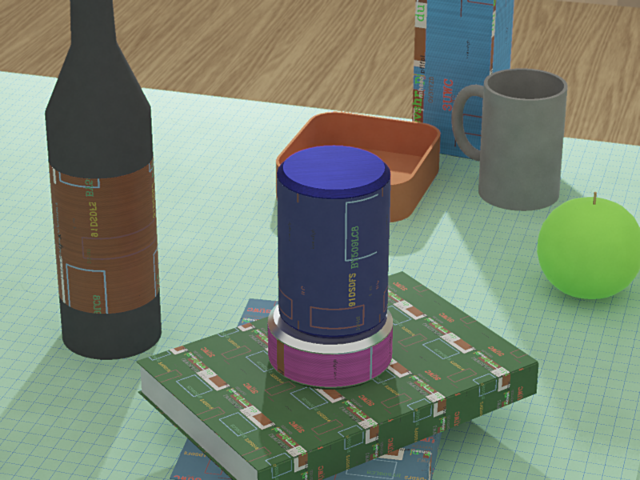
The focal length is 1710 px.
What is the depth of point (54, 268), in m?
1.40
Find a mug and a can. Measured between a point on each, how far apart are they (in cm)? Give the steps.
Mug: at (517, 137), depth ≈ 146.0 cm
Can: at (333, 241), depth ≈ 108.9 cm
Gap across the image ≈ 18.3 cm
Depth gap = 146.0 − 108.9 = 37.1 cm
Straight-line distance = √(gap across the image² + depth gap²) = √(18.3² + 37.1²) = 41.4 cm
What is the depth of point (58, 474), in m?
1.14
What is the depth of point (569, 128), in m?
3.16
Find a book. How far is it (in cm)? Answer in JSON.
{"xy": [342, 424], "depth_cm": 110.1}
